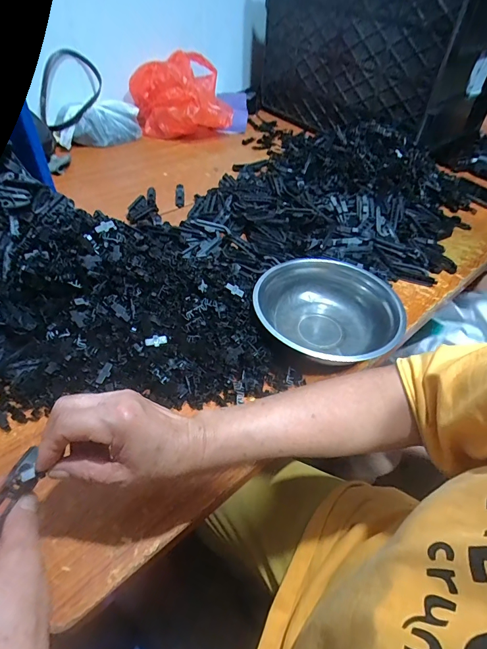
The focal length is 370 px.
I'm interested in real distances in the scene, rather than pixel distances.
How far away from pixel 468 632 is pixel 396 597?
0.048 metres

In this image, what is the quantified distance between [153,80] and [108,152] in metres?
0.238

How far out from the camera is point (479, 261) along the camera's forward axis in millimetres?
747

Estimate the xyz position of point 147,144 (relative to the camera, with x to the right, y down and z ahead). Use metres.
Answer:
(-0.268, -0.500, 1.031)

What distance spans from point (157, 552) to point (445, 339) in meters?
0.572

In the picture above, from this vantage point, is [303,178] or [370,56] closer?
[303,178]

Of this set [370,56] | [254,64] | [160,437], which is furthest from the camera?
[254,64]

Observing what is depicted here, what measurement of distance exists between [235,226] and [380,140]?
0.464 metres

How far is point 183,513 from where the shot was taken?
1.203 ft

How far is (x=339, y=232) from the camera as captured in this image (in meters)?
0.678

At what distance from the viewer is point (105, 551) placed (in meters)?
0.338

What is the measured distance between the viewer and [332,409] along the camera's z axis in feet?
1.080

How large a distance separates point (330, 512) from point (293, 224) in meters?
0.500

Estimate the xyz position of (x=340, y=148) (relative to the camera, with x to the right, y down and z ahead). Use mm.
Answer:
(235, -427, 900)

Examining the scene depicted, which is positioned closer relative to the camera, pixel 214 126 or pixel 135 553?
pixel 135 553

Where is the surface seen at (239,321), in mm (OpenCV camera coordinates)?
(-5, -4, 504)

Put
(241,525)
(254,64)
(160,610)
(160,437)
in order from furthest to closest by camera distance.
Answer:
(254,64), (160,610), (241,525), (160,437)

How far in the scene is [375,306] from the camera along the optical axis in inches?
21.83

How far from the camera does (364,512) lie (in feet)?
1.428

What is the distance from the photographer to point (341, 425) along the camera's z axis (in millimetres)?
328

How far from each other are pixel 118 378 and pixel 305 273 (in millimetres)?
321

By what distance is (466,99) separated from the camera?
1082 mm
